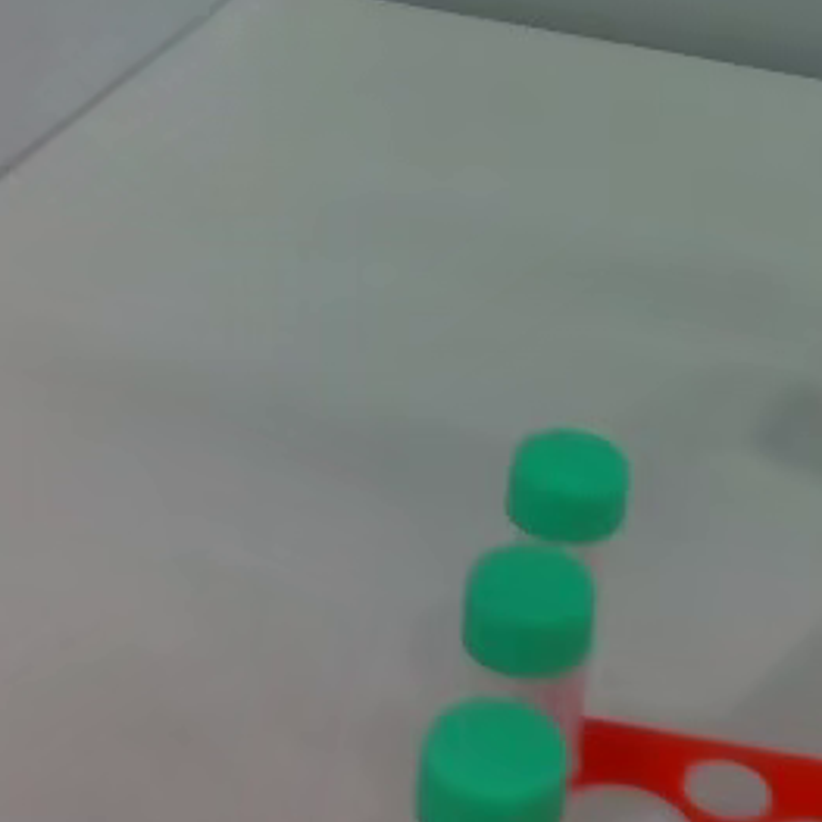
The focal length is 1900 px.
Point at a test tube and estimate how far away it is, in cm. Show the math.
Position in the image: (495, 757)
Edge pixels: (417, 791), (562, 816)
Apparent span = √((562 - 417)² + (816 - 791)²) = 147 px
Real span ≈ 2.1 cm
Distance from the camera = focal length · real span / apparent span = 1900 · 2.1 / 147 = 27.1 cm
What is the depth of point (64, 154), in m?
0.676
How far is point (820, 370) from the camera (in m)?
0.613
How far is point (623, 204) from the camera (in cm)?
70.3
